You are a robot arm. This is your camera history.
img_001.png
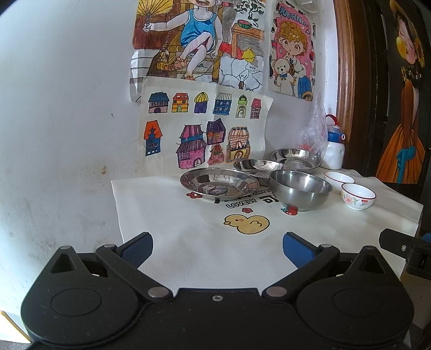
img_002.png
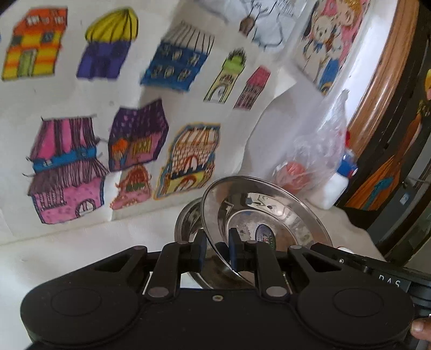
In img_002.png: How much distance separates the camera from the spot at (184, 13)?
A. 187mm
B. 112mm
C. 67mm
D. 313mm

B

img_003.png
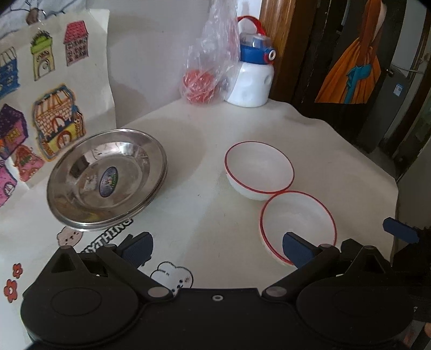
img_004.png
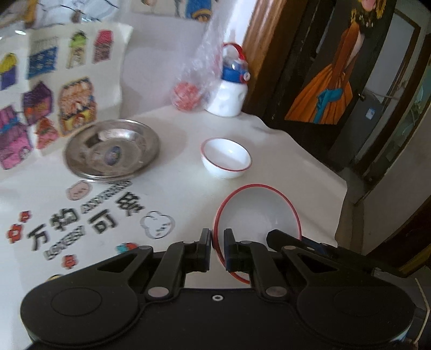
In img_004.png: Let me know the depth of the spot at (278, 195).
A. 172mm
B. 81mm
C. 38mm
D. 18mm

A

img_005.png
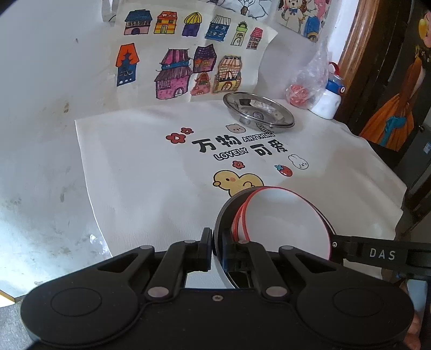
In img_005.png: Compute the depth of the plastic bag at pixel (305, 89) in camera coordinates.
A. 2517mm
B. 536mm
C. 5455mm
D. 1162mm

B

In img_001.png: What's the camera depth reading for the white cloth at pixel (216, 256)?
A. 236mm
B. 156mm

A

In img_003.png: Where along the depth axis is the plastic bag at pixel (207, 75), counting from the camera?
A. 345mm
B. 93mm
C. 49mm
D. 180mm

A

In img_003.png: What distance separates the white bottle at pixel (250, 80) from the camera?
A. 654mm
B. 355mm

B

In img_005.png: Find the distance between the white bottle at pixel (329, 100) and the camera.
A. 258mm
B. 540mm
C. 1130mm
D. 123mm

B

